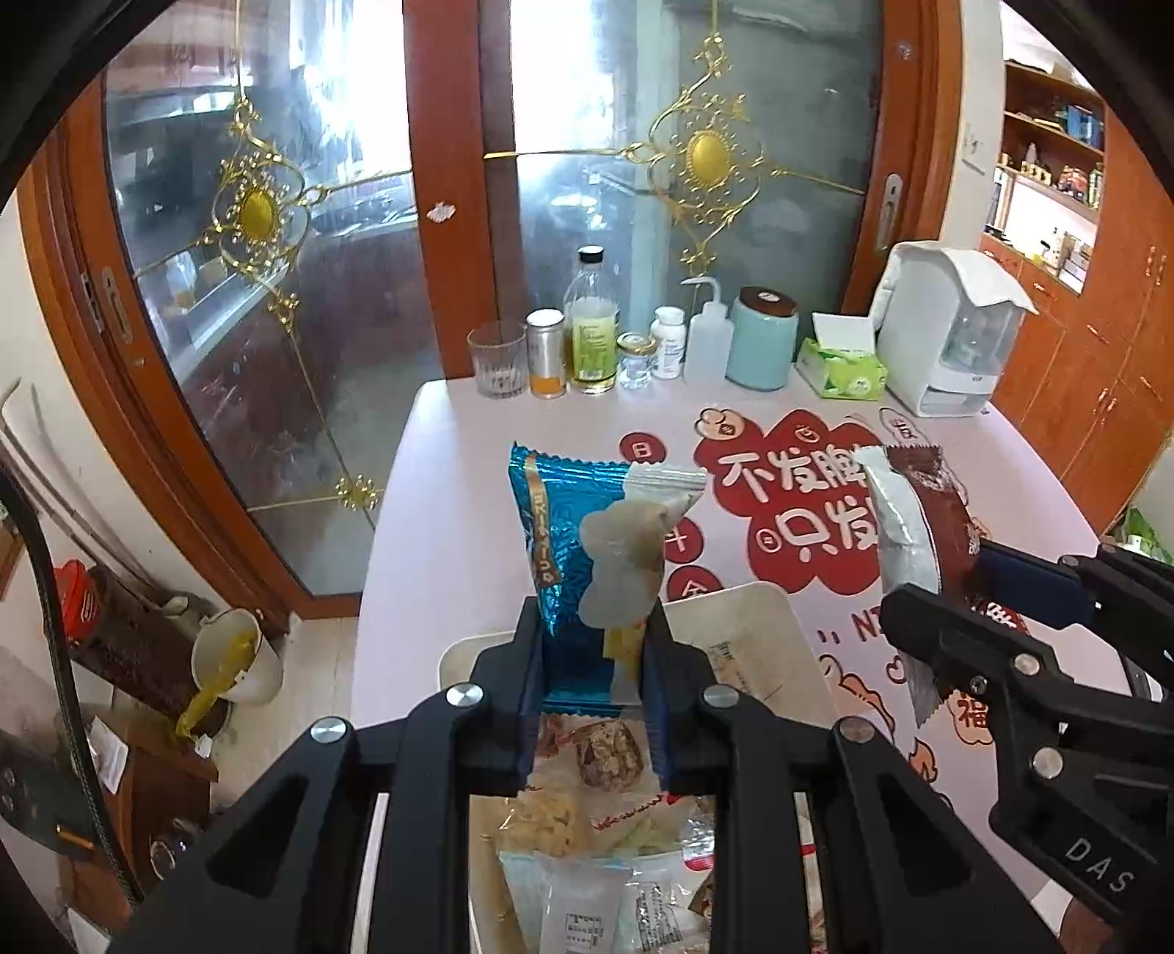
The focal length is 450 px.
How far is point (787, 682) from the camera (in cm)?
28.9
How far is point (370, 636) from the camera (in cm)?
36.1
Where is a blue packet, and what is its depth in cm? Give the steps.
Position in the image: (596, 525)
Opposite edges: (576, 712), (609, 462)
Apparent span = √((609 - 576)² + (712 - 462)²) = 252 px
Physical span ≈ 6.2 cm
Distance from the camera = focal length × physical span / apparent span = 450 × 6.2 / 252 = 11.1 cm
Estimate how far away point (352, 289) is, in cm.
55.4
